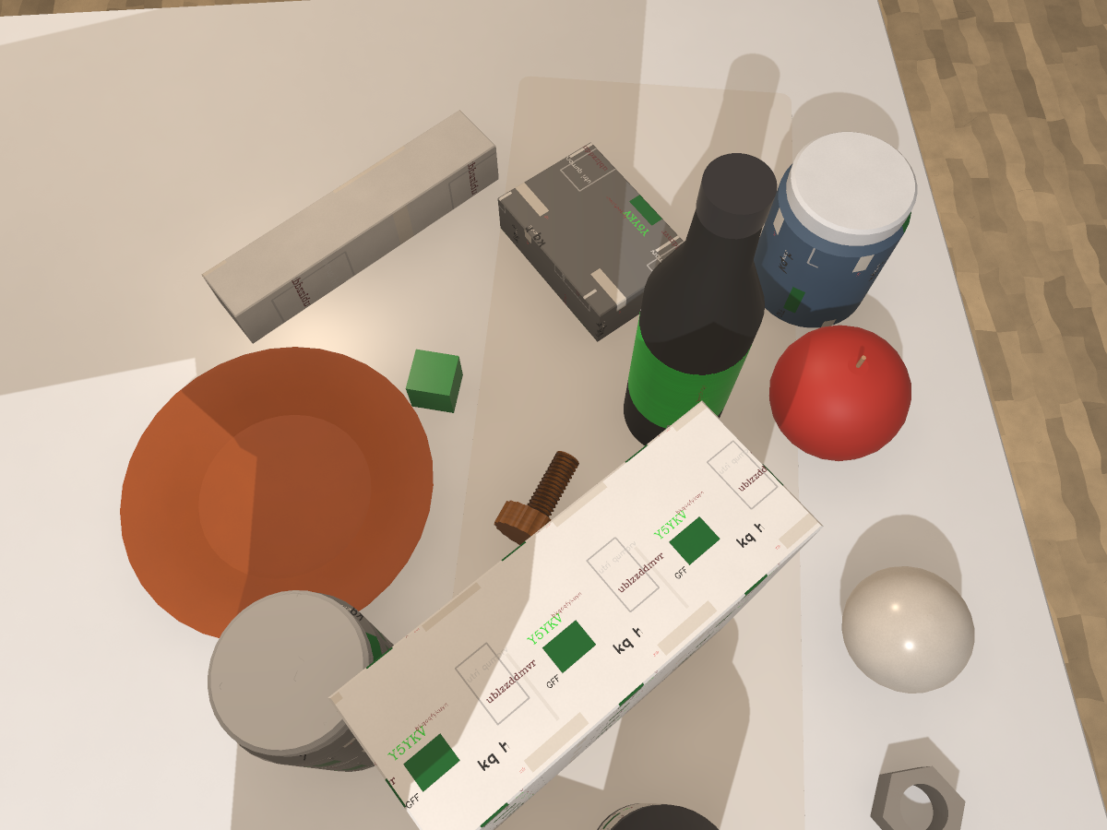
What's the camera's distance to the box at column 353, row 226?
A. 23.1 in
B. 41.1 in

A

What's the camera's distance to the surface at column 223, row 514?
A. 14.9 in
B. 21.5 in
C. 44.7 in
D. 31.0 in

B

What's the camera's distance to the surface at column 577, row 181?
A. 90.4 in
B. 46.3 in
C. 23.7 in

C

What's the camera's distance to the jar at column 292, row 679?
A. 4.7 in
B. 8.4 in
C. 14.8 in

C

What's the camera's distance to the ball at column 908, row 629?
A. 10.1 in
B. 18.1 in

B

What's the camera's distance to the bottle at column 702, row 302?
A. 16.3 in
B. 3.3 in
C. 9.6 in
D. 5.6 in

A

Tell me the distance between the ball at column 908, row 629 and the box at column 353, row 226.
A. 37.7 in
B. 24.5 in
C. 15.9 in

C

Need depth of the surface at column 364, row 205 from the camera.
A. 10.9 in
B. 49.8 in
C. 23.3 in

C

